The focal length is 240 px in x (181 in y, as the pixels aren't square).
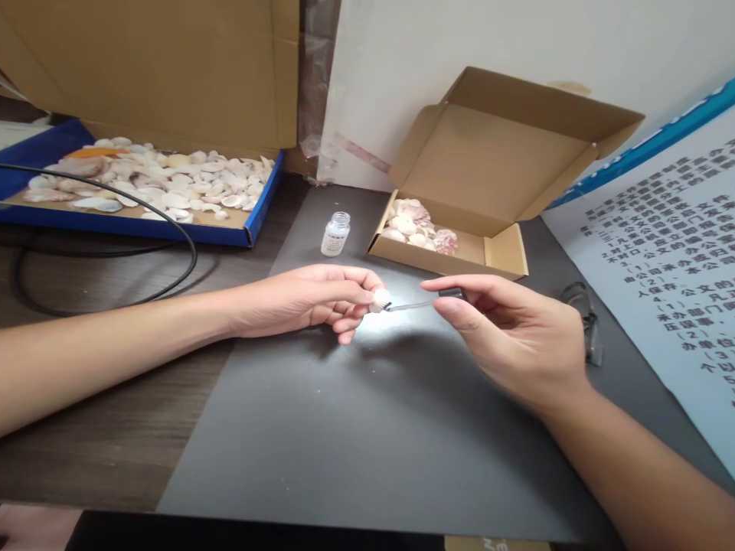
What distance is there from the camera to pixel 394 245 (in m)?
0.27

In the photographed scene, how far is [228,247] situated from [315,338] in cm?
15.8

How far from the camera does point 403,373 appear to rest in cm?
21.3

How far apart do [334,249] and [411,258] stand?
87 mm

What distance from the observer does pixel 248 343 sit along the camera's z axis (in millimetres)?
193

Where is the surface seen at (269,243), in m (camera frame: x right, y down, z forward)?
(-0.111, -0.048, 0.262)

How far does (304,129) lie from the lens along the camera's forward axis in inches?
11.06

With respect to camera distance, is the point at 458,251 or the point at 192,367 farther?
the point at 458,251

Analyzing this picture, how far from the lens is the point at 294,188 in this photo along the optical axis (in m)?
0.33

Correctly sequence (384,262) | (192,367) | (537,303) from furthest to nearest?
1. (384,262)
2. (192,367)
3. (537,303)

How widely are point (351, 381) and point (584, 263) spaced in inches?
15.55

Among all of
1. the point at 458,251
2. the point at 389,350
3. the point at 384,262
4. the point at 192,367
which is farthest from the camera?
the point at 458,251

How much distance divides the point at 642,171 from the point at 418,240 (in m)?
0.31

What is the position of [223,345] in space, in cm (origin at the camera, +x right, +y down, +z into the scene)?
(-11.8, 7.5, 18.7)

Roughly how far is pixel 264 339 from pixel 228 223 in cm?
17.8

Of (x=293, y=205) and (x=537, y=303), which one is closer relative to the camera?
(x=537, y=303)

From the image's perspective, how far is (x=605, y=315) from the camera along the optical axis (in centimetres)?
34.0

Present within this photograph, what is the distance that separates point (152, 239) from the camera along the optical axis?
21.6 centimetres

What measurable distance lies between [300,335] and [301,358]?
0.083 feet

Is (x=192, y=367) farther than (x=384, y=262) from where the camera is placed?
No

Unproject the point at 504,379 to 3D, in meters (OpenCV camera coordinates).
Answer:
(0.081, 0.082, 0.153)

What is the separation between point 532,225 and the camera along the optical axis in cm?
44.5

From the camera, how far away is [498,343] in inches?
5.71
